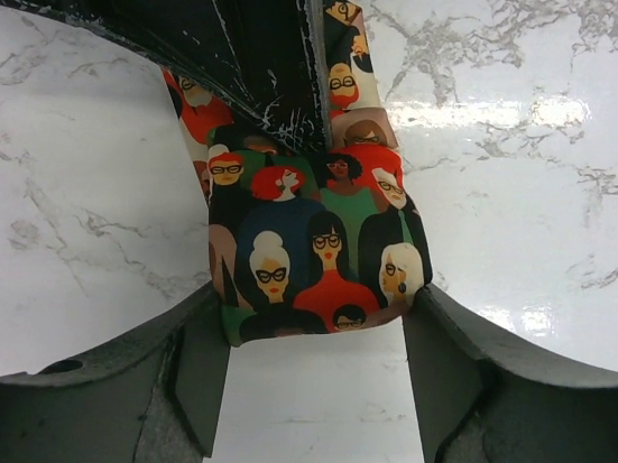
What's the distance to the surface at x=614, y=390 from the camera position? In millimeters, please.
41 millimeters.
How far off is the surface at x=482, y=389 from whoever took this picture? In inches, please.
2.9 inches.
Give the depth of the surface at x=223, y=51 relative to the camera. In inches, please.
5.0 inches.
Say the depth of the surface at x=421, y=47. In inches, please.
6.6 inches.
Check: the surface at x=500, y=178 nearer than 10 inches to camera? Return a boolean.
True
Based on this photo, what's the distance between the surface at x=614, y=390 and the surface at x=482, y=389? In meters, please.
0.035 meters.
